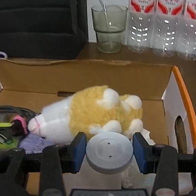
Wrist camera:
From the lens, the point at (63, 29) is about 16.0 in away.
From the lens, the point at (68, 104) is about 7.9 in away.
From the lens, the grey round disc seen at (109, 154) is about 4.9 in away.
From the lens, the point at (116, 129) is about 7.2 in away.
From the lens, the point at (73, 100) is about 7.7 in away.
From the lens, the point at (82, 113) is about 7.3 in away.
